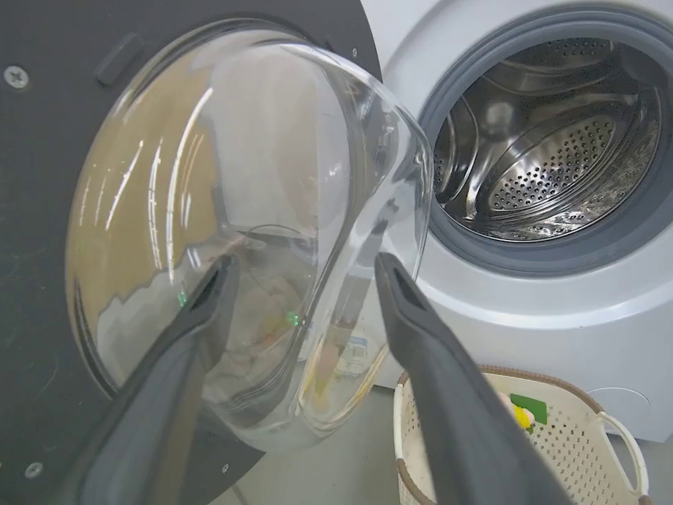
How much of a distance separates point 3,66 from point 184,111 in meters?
0.069

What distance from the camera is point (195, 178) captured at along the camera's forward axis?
0.162 metres

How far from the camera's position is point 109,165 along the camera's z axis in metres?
0.150

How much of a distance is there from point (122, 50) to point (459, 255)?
19.04 inches

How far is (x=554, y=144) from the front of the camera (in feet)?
2.454

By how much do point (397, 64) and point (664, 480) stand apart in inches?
30.19

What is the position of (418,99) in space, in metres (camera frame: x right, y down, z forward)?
(0.103, -0.193, 0.436)

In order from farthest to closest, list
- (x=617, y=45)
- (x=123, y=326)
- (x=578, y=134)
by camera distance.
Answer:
(x=578, y=134)
(x=617, y=45)
(x=123, y=326)

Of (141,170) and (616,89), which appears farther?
(616,89)

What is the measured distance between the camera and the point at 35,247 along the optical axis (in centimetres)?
13.6

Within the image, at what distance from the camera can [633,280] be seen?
1.570ft

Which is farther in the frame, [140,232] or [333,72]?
[333,72]

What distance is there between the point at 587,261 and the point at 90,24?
580 mm

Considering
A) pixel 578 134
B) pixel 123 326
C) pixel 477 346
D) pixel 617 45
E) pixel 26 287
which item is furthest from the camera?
pixel 578 134

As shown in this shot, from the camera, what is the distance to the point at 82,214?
5.82 inches

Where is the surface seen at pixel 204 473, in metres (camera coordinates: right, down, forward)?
(-0.106, 0.178, 0.269)

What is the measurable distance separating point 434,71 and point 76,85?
15.50 inches

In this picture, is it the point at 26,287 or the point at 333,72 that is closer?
the point at 26,287

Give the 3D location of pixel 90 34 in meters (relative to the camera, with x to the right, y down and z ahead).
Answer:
(-0.105, -0.094, 0.134)

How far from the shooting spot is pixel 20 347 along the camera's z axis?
0.139m

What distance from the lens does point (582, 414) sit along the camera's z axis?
1.724 feet

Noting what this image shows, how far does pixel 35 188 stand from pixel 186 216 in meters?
0.061

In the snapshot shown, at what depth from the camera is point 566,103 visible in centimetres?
70.8
